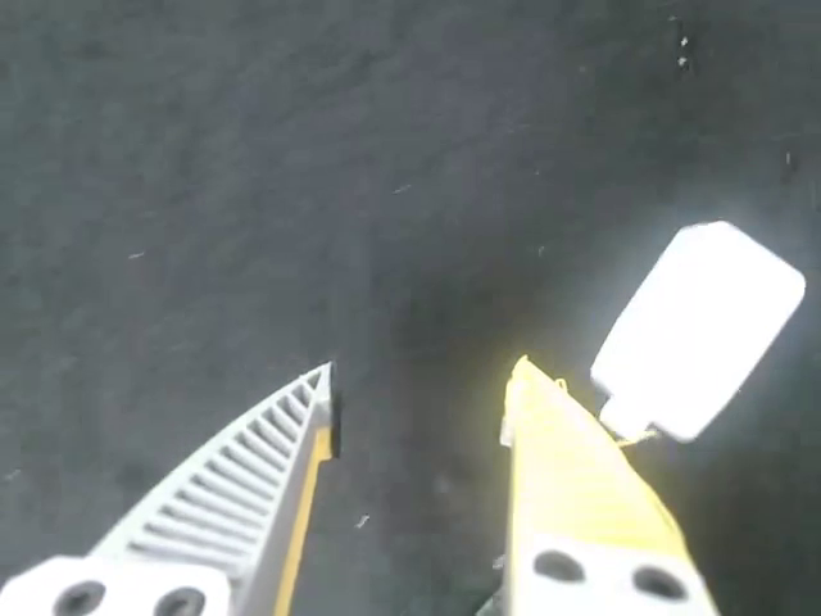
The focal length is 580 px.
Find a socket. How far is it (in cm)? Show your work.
Location: (699, 327)
Opposite edges: (619, 436), (756, 242)
Span in pixels = √((756 - 619)² + (436 - 242)²) = 237 px
Physical span ≈ 6.3 cm
Distance = focal length × physical span / span in pixels = 580 × 6.3 / 237 = 15.4 cm
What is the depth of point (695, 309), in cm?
15.3
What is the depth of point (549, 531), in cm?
8.0
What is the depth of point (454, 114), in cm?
16.7
